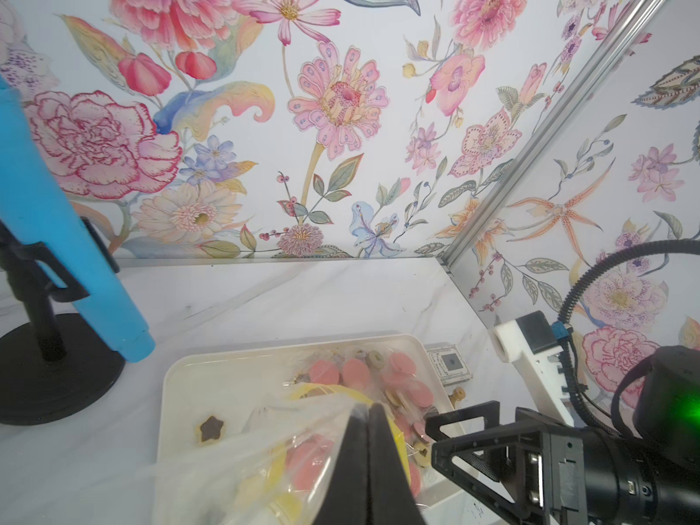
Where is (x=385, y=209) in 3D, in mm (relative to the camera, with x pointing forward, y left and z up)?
(622, -77, 107)

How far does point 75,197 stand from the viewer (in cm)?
38.9

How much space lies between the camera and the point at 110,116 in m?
0.343

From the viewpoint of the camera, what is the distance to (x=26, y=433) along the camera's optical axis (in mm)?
294

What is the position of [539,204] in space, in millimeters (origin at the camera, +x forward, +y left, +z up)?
(655, -444, 126)

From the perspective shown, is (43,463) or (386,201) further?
(386,201)

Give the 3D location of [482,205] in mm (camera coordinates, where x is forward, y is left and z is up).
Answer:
(747, -349, 140)

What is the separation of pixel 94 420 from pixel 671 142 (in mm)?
899

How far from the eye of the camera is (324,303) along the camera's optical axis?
1.774 ft

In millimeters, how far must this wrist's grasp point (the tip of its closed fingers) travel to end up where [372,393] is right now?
345

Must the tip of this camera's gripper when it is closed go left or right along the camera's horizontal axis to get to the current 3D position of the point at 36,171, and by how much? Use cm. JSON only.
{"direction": "left", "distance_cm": 20.2}

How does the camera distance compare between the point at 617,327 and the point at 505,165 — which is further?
the point at 505,165

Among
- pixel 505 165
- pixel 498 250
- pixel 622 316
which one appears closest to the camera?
pixel 622 316

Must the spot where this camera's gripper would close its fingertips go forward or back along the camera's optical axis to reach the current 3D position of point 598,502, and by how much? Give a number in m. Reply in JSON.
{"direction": "forward", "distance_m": 0.090}

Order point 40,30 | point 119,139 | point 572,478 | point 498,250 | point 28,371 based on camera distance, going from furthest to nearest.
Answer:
point 498,250 > point 119,139 > point 28,371 > point 40,30 > point 572,478

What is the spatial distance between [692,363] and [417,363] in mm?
362

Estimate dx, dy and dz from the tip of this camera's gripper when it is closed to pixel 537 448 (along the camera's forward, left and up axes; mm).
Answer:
(85, -113, -63)

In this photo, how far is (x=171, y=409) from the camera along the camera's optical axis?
34.1cm

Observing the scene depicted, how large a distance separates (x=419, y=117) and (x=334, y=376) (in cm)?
41.3

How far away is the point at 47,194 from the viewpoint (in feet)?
0.668

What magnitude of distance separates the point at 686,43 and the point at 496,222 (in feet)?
1.405

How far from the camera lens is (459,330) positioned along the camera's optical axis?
0.637 meters

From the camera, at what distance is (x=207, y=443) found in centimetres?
33.3

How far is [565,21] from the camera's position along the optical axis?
46.9 cm

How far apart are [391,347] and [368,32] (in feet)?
1.464

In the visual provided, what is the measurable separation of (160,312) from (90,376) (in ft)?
0.328

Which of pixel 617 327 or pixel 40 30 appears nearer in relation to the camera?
pixel 40 30
